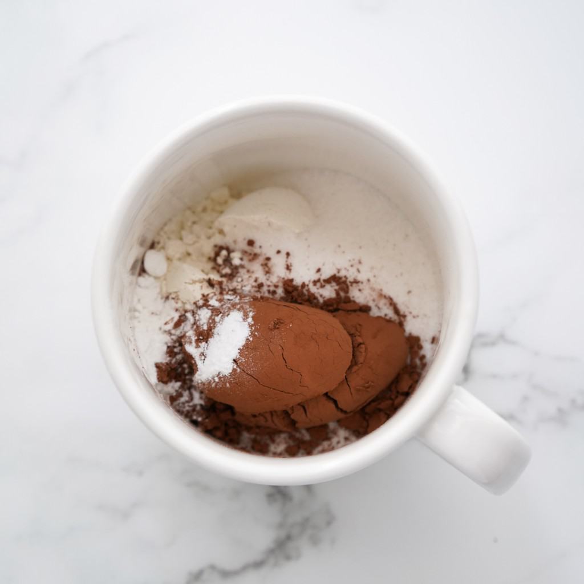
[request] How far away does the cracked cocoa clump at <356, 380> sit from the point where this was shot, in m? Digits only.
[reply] 0.218
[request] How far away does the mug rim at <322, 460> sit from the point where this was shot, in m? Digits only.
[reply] 0.198
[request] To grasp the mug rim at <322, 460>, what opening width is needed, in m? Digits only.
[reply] 0.089
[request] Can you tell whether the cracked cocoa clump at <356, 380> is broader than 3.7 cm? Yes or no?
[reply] no
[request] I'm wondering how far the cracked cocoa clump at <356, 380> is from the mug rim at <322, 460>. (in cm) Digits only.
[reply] 2.8
